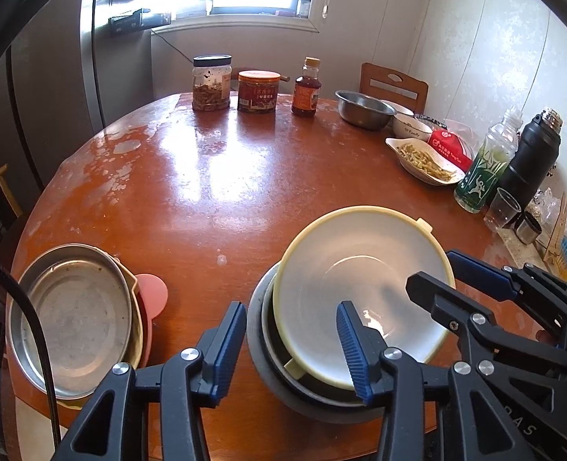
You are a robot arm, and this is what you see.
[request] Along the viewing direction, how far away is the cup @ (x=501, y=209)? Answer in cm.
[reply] 31.8 cm
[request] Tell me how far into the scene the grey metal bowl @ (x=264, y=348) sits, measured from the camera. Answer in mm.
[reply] 145 mm
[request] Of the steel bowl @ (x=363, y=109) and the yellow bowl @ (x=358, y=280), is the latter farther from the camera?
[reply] no
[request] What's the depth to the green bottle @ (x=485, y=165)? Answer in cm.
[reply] 31.5 cm
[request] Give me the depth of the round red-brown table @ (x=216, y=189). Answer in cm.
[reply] 32.2 cm
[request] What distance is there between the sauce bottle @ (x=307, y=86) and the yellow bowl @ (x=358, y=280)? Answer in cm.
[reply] 50.3 cm
